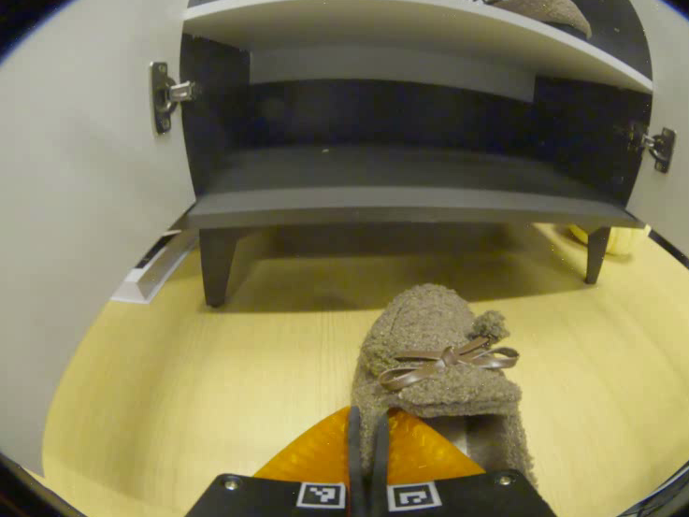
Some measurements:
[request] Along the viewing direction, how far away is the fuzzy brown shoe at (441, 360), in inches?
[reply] Estimated at 5.5 inches.
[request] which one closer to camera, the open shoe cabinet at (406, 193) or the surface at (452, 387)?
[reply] I'd say the surface at (452, 387).
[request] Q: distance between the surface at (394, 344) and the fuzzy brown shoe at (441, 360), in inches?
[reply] The distance is about 1.3 inches.
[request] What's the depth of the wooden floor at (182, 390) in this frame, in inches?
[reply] About 7.9 inches.
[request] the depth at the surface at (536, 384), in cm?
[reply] 20.2 centimetres.
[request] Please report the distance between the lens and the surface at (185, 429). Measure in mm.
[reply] 169 millimetres, roughly.
